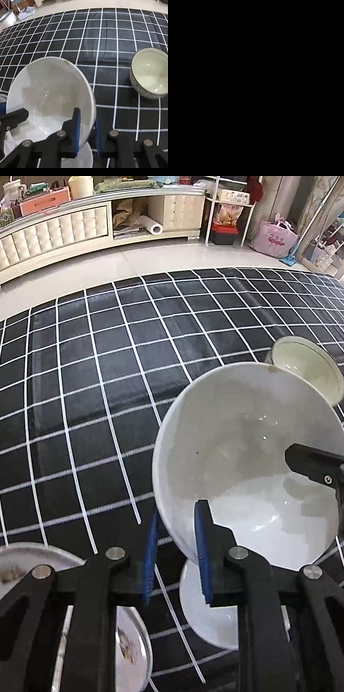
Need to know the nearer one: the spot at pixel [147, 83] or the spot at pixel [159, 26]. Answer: The spot at pixel [147, 83] is closer to the camera.
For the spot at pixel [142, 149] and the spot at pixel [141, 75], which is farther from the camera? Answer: That's the spot at pixel [141, 75].
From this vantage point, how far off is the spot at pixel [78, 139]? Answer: 77 mm, roughly.
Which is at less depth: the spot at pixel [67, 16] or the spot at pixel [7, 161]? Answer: It's the spot at pixel [7, 161].
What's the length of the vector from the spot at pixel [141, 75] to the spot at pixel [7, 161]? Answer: Somewhere around 253 mm.
